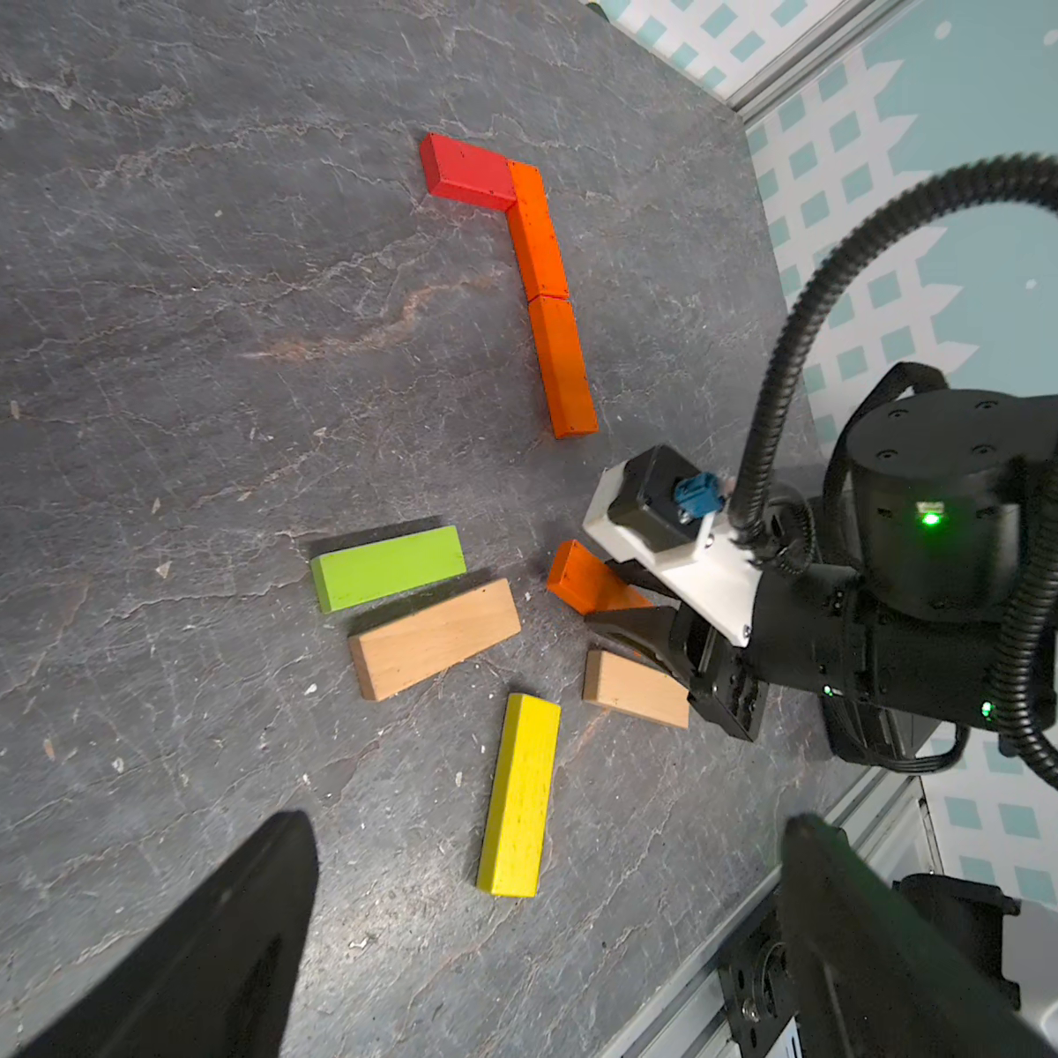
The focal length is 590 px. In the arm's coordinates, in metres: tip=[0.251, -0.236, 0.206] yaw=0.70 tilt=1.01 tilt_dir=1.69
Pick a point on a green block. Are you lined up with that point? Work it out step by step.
Green block: pixel (361, 575)
Spot straight below the gripper: (222, 773)
Gap right in the picture ≈ 0.044 m
Gap up in the picture ≈ 0.078 m
Picture right, in the arm's axes = (cos(yaw), sin(yaw)) = (cos(0.70), sin(0.70)) = (0.765, 0.644)
Picture up, in the arm's axes = (-sin(yaw), cos(yaw)) = (-0.644, 0.765)
Move = gap right · picture right + gap up · picture up = 0.044 · (0.765, 0.644) + 0.078 · (-0.644, 0.765) = (-0.017, 0.088) m
Target = tip + move = (0.251, -0.236) + (-0.017, 0.088) = (0.234, -0.148) m
Distance to move = √((-0.017)² + 0.088²) = 0.090 m
Lined up (within 0.02 m)? 0.090 ≥ 0.02, so no
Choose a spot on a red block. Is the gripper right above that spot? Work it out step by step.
Red block: pixel (467, 174)
Spot straight below the gripper: (222, 773)
Gap right in the picture ≈ 0.086 m
Gap up in the picture ≈ 0.321 m
Picture right, in the arm's axes = (cos(yaw), sin(yaw)) = (cos(0.70), sin(0.70)) = (0.765, 0.644)
Picture up, in the arm's axes = (-sin(yaw), cos(yaw)) = (-0.644, 0.765)
Move = gap right · picture right + gap up · picture up = 0.086 · (0.765, 0.644) + 0.321 · (-0.644, 0.765) = (-0.141, 0.301) m
Target = tip + move = (0.251, -0.236) + (-0.141, 0.301) = (0.110, 0.065) m
Distance to move = √((-0.141)² + 0.301²) = 0.332 m
Lined up (within 0.02 m)? 0.332 ≥ 0.02, so no
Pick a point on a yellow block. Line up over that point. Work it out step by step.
Yellow block: pixel (514, 839)
Spot straight below the gripper: (222, 773)
Gap right in the picture ≈ 0.137 m
Gap up in the picture ≈ -0.036 m
Picture right, in the arm's axes = (cos(yaw), sin(yaw)) = (cos(0.70), sin(0.70)) = (0.765, 0.644)
Picture up, in the arm's axes = (-sin(yaw), cos(yaw)) = (-0.644, 0.765)
Move = gap right · picture right + gap up · picture up = 0.137 · (0.765, 0.644) + (-0.036) · (-0.644, 0.765) = (0.128, 0.061) m
Target = tip + move = (0.251, -0.236) + (0.128, 0.061) = (0.379, -0.175) m
Distance to move = √(0.128² + 0.061²) = 0.142 m
Lined up to begin with (within 0.02 m)? 0.142 ≥ 0.02, so no
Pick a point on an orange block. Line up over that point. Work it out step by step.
Orange block: pixel (549, 310)
Spot straight below the gripper: (222, 773)
Gap right in the picture ≈ 0.156 m
Gap up in the picture ≈ 0.262 m
Picture right, in the arm's axes = (cos(yaw), sin(yaw)) = (cos(0.70), sin(0.70)) = (0.765, 0.644)
Picture up, in the arm's axes = (-sin(yaw), cos(yaw)) = (-0.644, 0.765)
Move = gap right · picture right + gap up · picture up = 0.156 · (0.765, 0.644) + 0.262 · (-0.644, 0.765) = (-0.049, 0.301) m
Target = tip + move = (0.251, -0.236) + (-0.049, 0.301) = (0.202, 0.065) m
Distance to move = √((-0.049)² + 0.301²) = 0.305 m
Lined up to begin with (within 0.02 m)? 0.305 ≥ 0.02, so no
